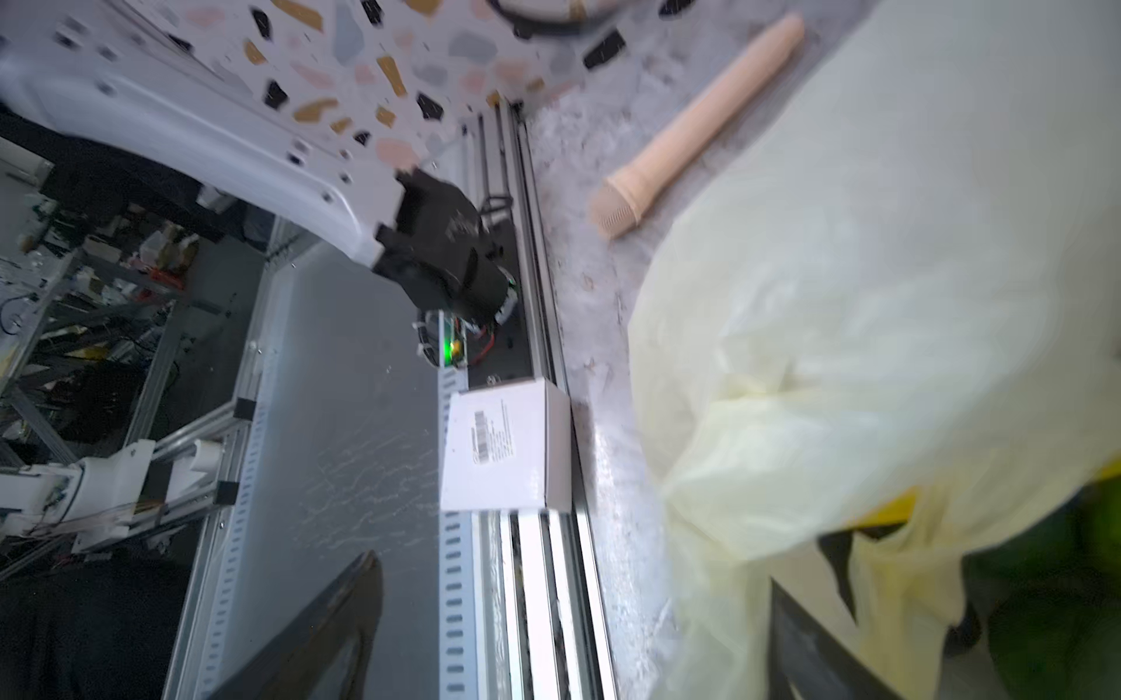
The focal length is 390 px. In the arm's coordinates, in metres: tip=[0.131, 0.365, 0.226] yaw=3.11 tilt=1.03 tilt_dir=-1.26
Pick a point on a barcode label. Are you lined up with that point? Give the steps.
Barcode label: at (491, 436)
Going straight down, the gripper lands at: (700, 562)
Offset right in the picture ≈ -0.135 m
Offset up in the picture ≈ 0.083 m
Picture right, in the arm's axes = (cos(yaw), sin(yaw)) = (cos(3.11), sin(3.11)) = (-1.000, 0.032)
Picture up, in the arm's axes = (-sin(yaw), cos(yaw)) = (-0.032, -1.000)
Move = offset right · picture right + offset up · picture up = -0.135 · (-1.000, 0.032) + 0.083 · (-0.032, -1.000) = (0.132, -0.087) m
Target = tip + move = (0.131, 0.365) + (0.132, -0.087) = (0.263, 0.278) m
Distance to move = √(0.132² + (-0.087)²) = 0.158 m
Lined up (within 0.02 m)? 0.158 ≥ 0.02, so no
